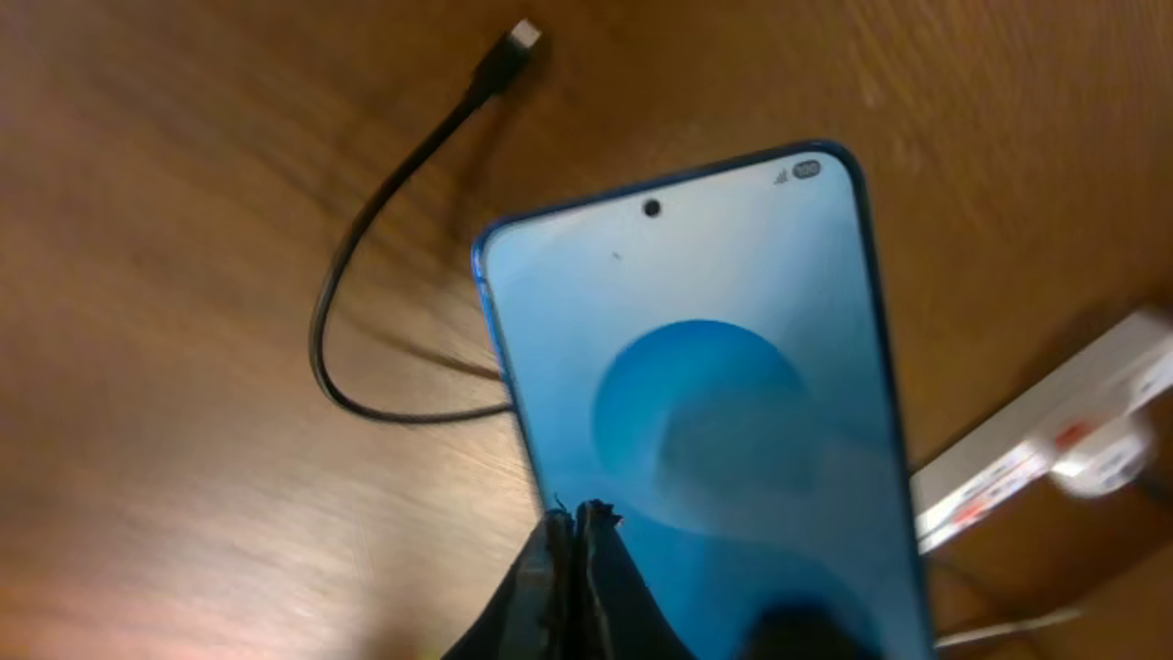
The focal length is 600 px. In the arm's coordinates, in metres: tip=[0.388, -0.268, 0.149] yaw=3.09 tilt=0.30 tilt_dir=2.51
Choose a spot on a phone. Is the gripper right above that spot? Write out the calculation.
Phone: pixel (682, 290)
Where the gripper would land: (539, 397)
Gap right in the picture: about 0.029 m
Gap up in the picture: about 0.023 m
Picture right, in the arm's axes = (cos(yaw), sin(yaw)) = (cos(3.09), sin(3.09)) = (-0.999, 0.052)
Picture up, in the arm's axes = (-sin(yaw), cos(yaw)) = (-0.052, -0.999)
Move = gap right * picture right + gap up * picture up = 0.029 * (-0.999, 0.052) + 0.023 * (-0.052, -0.999) = (-0.030, -0.021) m
Goal = tip + move = (0.388, -0.268) + (-0.030, -0.021) = (0.358, -0.289) m
Distance to move = sqrt((-0.030)^2 + (-0.021)^2) = 0.037 m
Lined up (within 0.02 m)? 0.037 >= 0.02, so no
